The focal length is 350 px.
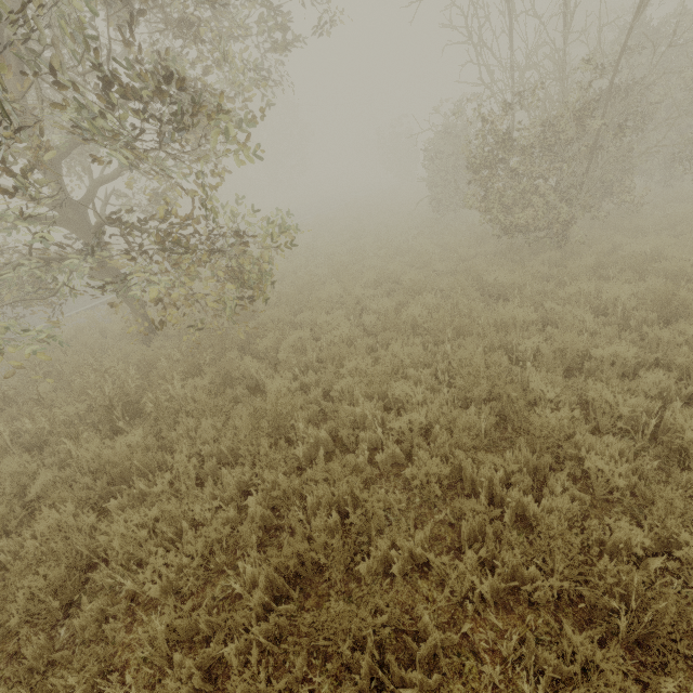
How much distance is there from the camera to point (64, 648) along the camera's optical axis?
3.14m

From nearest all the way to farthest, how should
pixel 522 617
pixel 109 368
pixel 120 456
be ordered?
pixel 522 617
pixel 120 456
pixel 109 368

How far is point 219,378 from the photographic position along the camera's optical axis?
620cm

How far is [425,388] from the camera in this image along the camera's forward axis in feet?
17.4

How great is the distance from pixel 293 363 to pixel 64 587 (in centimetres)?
379

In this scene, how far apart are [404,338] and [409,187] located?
27835mm

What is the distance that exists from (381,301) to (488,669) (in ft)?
23.0

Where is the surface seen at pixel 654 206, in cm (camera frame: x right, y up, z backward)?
(1030, 469, -1159)

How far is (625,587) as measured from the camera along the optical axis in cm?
261

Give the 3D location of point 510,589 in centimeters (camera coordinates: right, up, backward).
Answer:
(139, -206, -294)

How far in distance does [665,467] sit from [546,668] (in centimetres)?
264

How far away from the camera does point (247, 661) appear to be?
2822 mm

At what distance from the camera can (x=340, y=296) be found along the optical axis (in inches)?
379

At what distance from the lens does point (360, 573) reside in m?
3.24

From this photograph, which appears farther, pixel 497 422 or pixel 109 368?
pixel 109 368

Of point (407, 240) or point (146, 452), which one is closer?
point (146, 452)

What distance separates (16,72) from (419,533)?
8.83 meters

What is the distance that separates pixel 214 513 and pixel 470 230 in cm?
1236

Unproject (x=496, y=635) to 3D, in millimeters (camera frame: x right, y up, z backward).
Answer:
(1166, -2243, -2693)

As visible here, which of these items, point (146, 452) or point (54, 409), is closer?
point (146, 452)

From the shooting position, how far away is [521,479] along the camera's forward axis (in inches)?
141

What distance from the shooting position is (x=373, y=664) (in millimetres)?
2467

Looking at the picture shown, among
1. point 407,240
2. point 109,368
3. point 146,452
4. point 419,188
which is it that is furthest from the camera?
point 419,188
